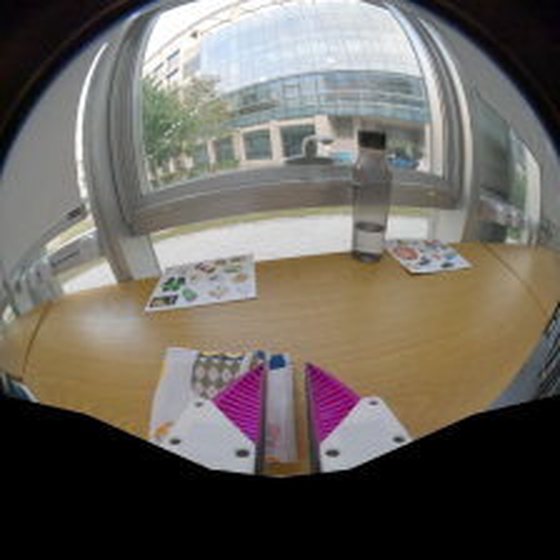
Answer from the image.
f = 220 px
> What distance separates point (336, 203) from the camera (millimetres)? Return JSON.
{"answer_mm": 465}
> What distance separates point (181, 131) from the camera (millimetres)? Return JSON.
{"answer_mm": 375}
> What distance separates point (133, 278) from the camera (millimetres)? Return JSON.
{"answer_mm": 444}
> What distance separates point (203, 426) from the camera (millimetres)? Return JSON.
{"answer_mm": 75}
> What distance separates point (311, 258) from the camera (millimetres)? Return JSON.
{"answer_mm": 439}
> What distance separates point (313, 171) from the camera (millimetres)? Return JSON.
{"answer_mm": 436}
